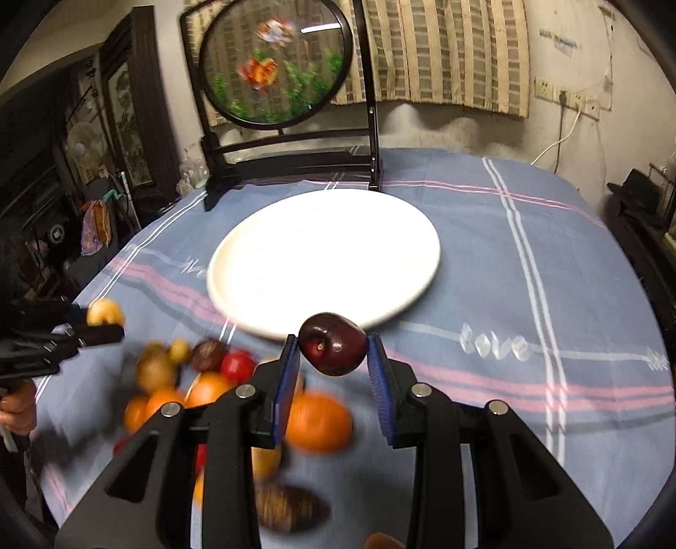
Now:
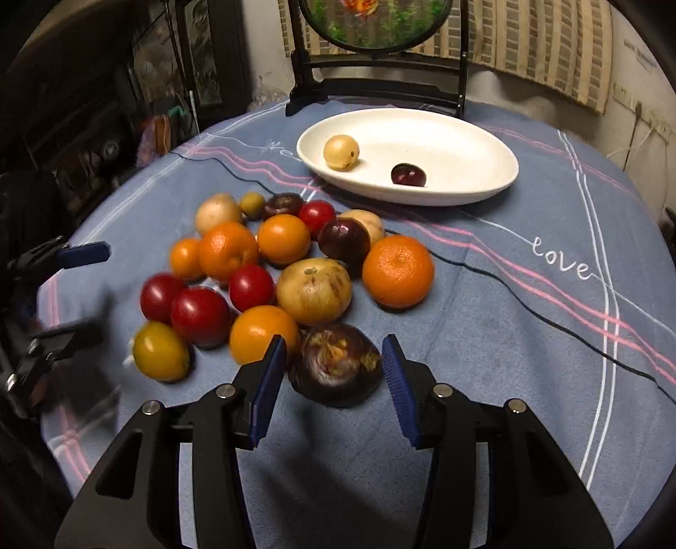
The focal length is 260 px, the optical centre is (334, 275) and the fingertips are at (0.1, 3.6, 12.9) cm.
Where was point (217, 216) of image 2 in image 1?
[153, 375]
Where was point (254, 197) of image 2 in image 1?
[180, 345]
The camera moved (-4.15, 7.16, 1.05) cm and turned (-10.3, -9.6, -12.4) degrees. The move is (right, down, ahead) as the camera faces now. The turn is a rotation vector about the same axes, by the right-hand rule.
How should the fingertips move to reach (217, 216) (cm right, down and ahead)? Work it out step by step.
Same point in image 1: (153, 375)
Lens distortion: too large to triangulate
Estimated depth ≈ 20.4 cm
Right of the camera ≈ -10.1 cm
Down from the camera ≈ -5.2 cm
Offset = (right, down, depth) − fingertips = (-10.1, -5.2, 20.4) − (0.1, 3.6, 12.9) = (-10.2, -8.8, 7.5) cm
Between the fingers? no
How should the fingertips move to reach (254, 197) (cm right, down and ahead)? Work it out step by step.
Same point in image 1: (180, 345)
Lens distortion: too large to triangulate
Estimated depth ≈ 22.8 cm
Right of the camera ≈ -7.5 cm
Down from the camera ≈ -7.4 cm
Offset = (right, down, depth) − fingertips = (-7.5, -7.4, 22.8) − (0.1, 3.6, 12.9) = (-7.6, -11.0, 9.9) cm
Between the fingers? no
